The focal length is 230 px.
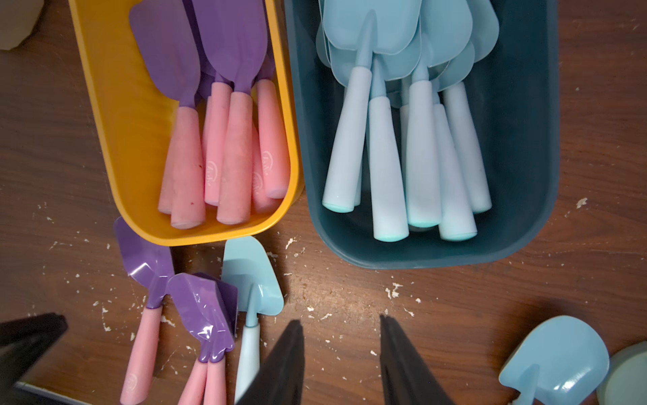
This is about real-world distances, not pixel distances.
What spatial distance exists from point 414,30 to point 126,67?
27.0 cm

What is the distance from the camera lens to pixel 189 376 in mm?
263

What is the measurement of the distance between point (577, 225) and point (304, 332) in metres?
0.285

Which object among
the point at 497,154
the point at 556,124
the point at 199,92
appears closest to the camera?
the point at 556,124

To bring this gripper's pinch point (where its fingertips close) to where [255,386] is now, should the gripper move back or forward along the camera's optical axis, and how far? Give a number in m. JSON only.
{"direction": "back", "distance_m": 0.029}

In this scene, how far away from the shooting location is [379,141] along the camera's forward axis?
7.21 inches

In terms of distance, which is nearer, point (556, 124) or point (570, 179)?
point (556, 124)

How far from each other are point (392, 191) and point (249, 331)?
20.4cm

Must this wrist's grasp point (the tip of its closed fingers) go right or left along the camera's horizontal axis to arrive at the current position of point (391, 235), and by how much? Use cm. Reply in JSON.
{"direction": "right", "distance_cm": 4.7}

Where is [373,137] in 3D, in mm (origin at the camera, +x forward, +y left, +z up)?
(186, -38, 49)

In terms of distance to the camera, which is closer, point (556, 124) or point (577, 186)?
point (556, 124)

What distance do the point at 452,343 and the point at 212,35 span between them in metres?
0.366

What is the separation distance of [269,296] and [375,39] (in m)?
0.250

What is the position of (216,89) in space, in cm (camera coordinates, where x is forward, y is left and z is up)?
(21.9, 10.7, 10.1)

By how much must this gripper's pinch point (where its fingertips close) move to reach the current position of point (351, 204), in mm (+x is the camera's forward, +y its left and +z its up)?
(88, -19, 49)

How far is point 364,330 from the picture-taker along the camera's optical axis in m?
0.240

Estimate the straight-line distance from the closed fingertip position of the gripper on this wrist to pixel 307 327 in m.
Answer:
0.171

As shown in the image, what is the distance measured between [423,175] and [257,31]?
0.605ft

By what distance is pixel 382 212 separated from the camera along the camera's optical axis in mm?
177

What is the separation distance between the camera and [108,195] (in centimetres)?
27.6

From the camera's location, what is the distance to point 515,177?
0.179 metres

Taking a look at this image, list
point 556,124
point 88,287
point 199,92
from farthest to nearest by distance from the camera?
1. point 88,287
2. point 199,92
3. point 556,124

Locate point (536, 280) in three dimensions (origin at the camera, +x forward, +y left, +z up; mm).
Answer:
(219, -203, -71)

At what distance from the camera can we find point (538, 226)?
6.09 inches

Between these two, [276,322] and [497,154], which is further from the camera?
[276,322]

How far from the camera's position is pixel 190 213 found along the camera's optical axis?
209 millimetres

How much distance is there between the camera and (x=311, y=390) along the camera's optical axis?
24.6cm
